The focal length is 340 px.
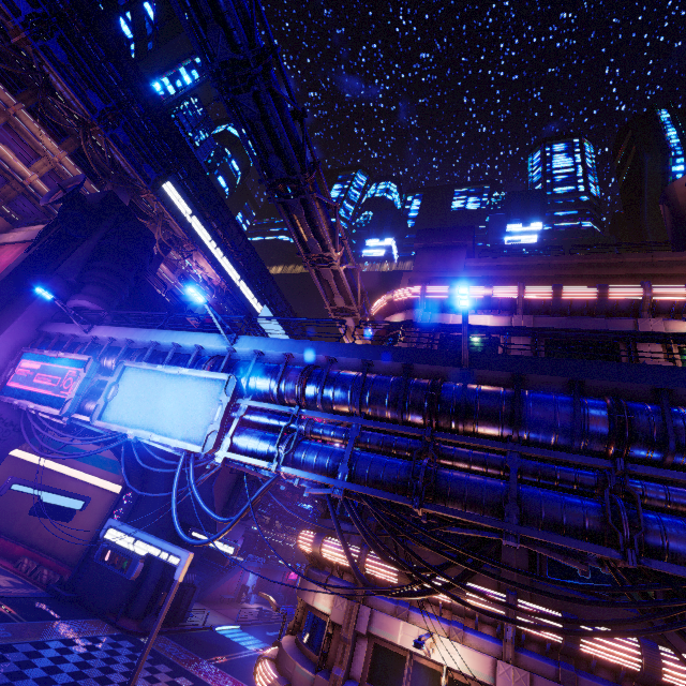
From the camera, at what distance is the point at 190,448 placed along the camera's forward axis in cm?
1278

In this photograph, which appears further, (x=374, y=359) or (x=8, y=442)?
(x=8, y=442)

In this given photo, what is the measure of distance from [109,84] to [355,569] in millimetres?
53987

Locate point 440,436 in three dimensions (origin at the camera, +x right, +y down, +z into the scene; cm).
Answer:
(310, 300, 1097)

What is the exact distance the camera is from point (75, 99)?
35281mm

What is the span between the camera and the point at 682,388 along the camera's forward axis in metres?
9.04

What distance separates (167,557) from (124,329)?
1159cm

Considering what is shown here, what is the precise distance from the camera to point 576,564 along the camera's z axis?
9.42 meters

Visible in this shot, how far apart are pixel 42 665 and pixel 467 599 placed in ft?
74.0

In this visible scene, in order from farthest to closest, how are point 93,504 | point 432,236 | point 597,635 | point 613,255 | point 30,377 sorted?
point 93,504, point 432,236, point 613,255, point 30,377, point 597,635

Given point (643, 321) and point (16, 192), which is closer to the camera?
point (643, 321)

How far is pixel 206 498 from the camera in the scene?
30.7m

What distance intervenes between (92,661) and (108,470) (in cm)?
1819

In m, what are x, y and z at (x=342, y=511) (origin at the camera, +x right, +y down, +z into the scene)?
(-0.02, 7.77, 15.79)

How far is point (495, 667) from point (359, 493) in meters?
6.62

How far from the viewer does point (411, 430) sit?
448 inches

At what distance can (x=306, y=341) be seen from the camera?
1409 centimetres

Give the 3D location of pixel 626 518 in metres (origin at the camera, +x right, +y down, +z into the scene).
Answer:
(7.02, 4.34, 8.49)

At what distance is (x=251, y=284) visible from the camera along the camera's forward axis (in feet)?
209

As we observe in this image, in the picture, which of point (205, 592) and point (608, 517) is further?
point (205, 592)

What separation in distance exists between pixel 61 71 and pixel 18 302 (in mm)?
28526

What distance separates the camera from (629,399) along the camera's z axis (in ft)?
33.4

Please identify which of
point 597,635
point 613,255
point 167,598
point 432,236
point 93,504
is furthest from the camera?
point 93,504
